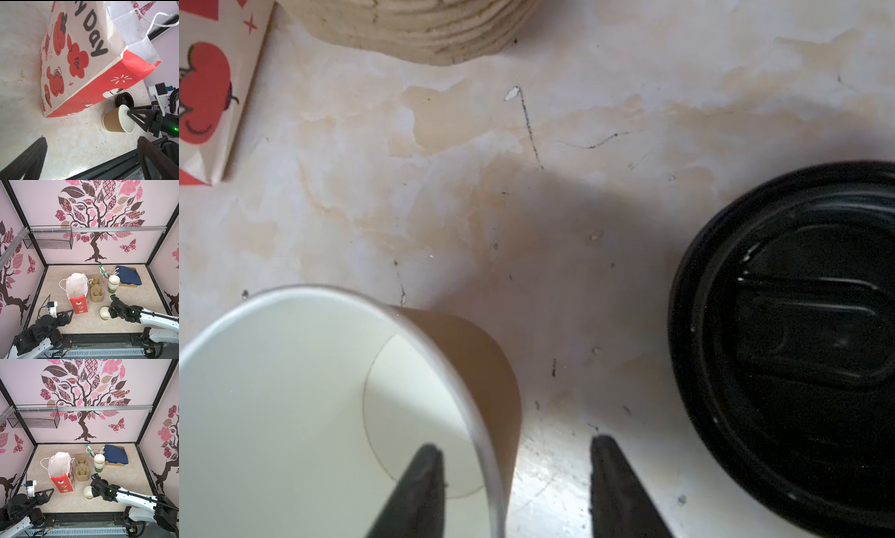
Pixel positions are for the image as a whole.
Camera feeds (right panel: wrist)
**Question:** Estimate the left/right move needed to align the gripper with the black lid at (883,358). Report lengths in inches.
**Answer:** right: 4.3

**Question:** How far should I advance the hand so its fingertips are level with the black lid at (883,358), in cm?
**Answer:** 4.3

